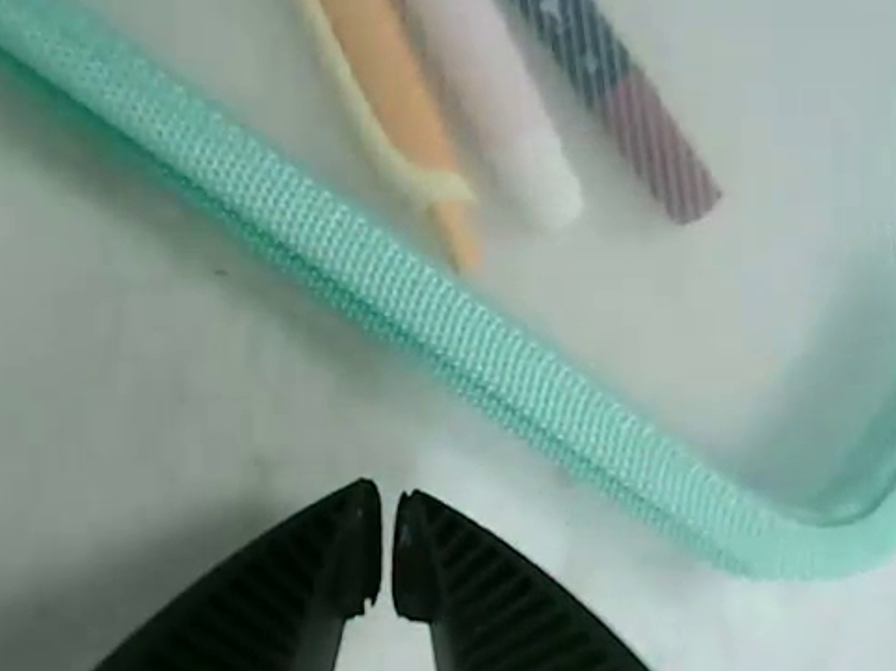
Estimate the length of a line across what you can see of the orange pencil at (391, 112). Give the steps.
Real size ≈ 1.6 cm
Edges: (357, 128), (431, 95)
Apparent size = √((431 - 357)² + (128 - 95)²) = 81 px
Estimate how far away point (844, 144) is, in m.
0.17
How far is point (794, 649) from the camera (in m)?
0.17
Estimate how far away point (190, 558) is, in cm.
14.5
